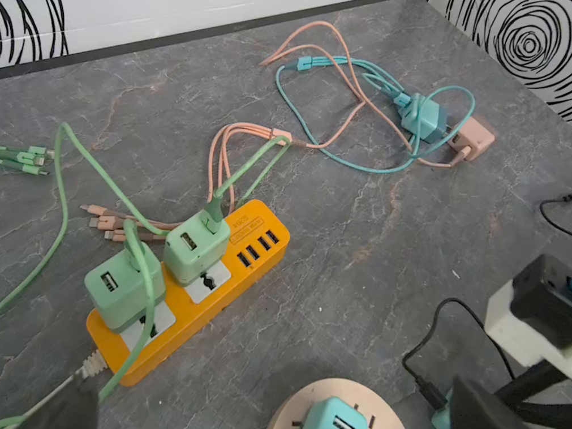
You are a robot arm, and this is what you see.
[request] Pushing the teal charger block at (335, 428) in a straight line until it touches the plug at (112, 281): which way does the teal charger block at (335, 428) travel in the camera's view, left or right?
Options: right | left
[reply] left
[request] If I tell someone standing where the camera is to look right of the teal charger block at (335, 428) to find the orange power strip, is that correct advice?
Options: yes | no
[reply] no
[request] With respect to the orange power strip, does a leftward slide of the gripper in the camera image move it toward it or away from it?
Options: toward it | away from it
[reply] toward it
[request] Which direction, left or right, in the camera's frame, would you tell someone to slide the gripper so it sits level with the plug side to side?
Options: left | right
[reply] left
